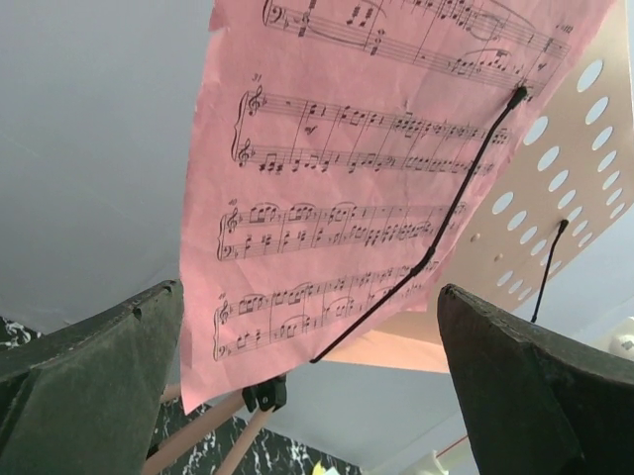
(1) Could you work out the distance between the spot at <215, 345> and the spot at <131, 184>? I need it in centimeters.
Solution: Roughly 40.4 cm in a straight line.
(2) What's the distance to the spot at <215, 345> from the camera position? I need it in centimeters.
Solution: The camera is 20.8 cm from the spot at <215, 345>.
(3) Could you check if the spot at <185, 333> is closer to the camera than 30 cm? True or false?
Solution: True.
(4) Please estimate how far the spot at <14, 267> lies from the spot at <111, 301>. I need it in centimeters.
Solution: 13.1 cm or so.
